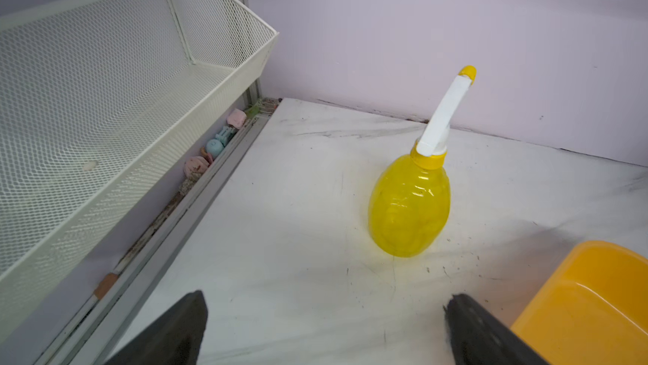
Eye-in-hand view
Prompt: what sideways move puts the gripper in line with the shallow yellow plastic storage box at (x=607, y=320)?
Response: Best guess: 11.6 inches right.

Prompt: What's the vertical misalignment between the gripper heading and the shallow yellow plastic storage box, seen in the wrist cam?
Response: Shift 6.7 inches down to line up.

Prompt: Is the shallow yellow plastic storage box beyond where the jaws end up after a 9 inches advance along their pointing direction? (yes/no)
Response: no

